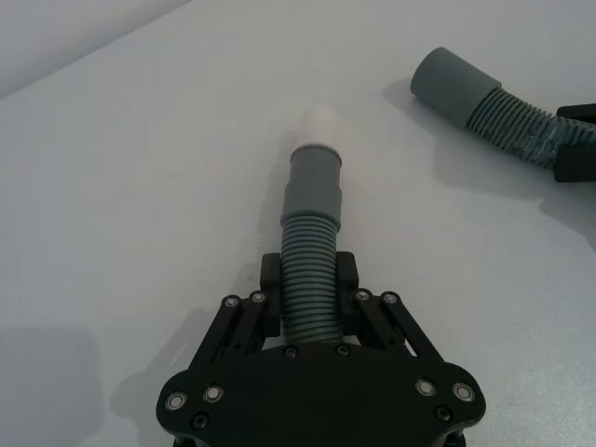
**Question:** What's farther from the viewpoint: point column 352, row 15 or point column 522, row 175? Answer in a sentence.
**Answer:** Between point column 352, row 15 and point column 522, row 175, the more distant from the lens is point column 352, row 15.

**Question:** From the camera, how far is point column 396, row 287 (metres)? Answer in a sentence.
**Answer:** The distance from the camera to point column 396, row 287 comes out to 0.143 m.

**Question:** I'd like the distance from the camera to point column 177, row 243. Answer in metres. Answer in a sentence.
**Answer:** The camera sees point column 177, row 243 at a depth of 0.163 m.

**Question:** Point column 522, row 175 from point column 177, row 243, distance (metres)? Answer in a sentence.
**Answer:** Taking depth into account, point column 522, row 175 and point column 177, row 243 are 0.169 m apart.

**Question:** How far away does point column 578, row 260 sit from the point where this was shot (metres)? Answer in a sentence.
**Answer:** Along the camera's viewing axis, point column 578, row 260 is 0.160 m out.

